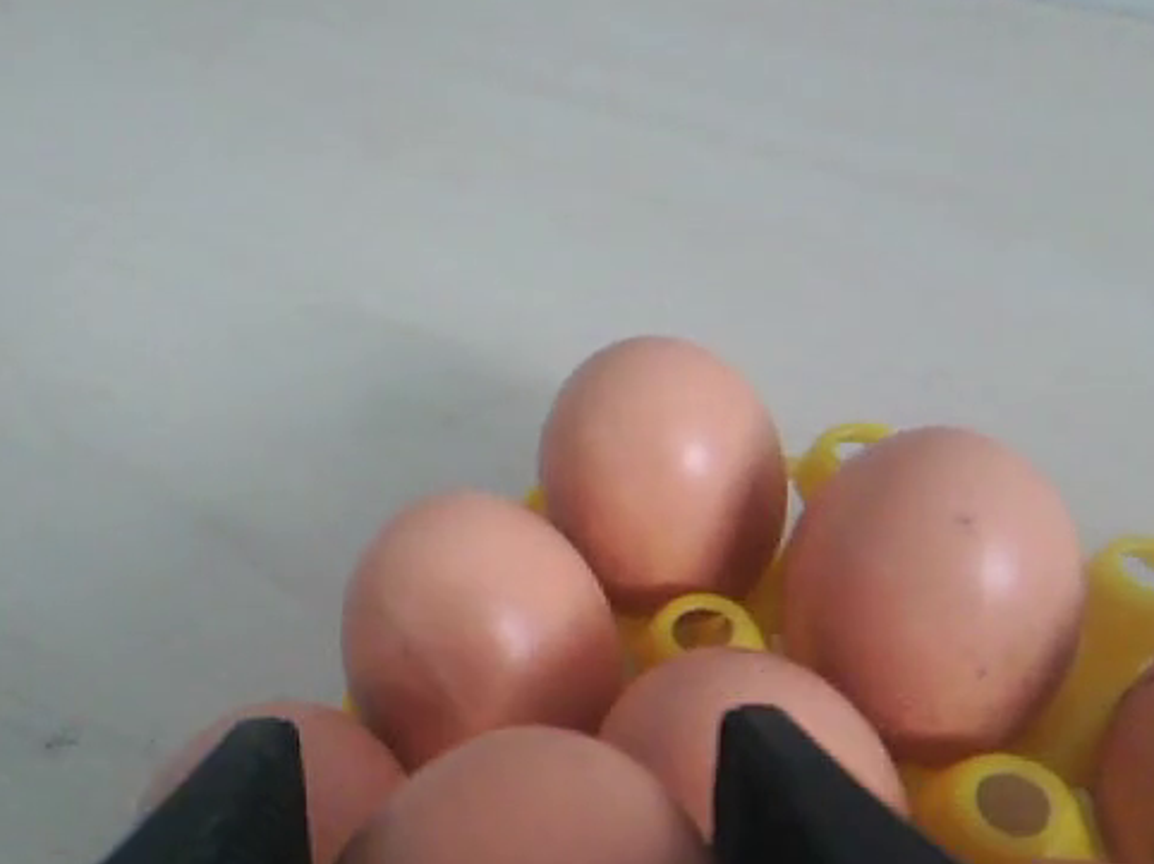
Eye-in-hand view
Depth estimate for the brown egg seen at [664, 477], please. Answer in millimeters. Close to 184 mm.
How wide must the gripper open to fit around the brown egg seen at [664, 477] in millimeters? I'd say 38 mm.
